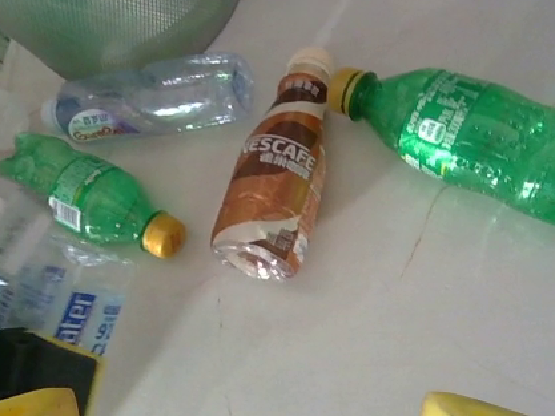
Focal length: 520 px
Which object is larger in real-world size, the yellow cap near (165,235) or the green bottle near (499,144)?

green bottle

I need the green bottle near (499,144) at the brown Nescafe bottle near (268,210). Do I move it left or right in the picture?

left

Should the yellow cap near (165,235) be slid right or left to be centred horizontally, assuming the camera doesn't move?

right

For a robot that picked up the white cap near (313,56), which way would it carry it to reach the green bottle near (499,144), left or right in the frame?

right

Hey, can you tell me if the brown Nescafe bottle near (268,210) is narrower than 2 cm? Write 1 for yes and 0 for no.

0

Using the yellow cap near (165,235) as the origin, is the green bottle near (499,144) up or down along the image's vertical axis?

up

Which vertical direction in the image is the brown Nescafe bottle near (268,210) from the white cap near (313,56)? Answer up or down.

down

